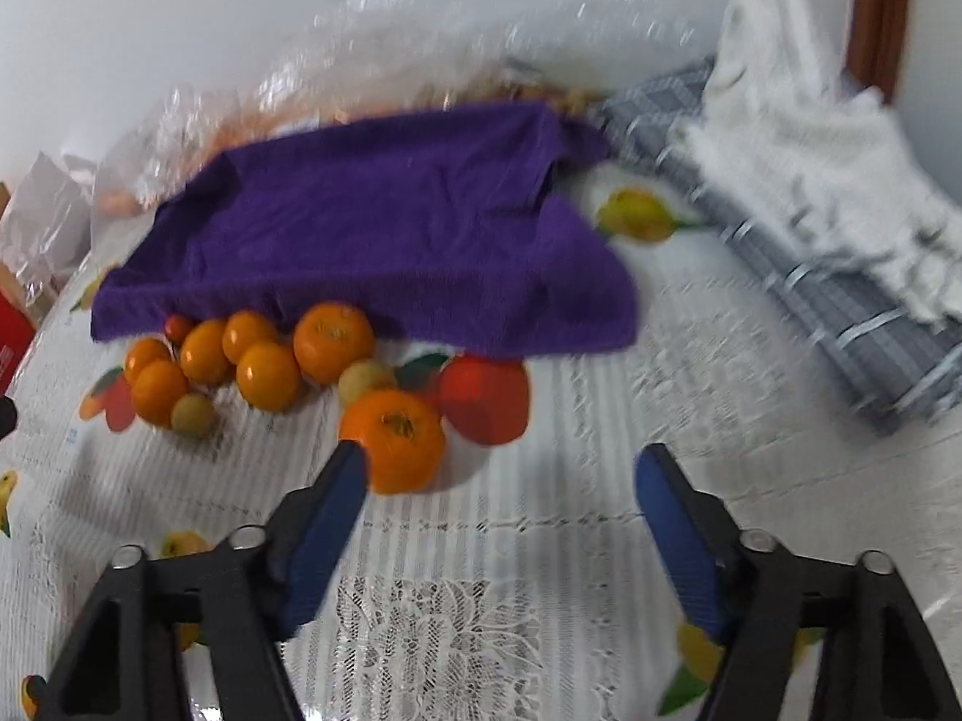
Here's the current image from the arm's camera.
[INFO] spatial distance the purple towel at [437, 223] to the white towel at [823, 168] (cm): 23.9
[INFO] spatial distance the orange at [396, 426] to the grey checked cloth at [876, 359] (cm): 21.3
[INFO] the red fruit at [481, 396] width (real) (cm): 4.4
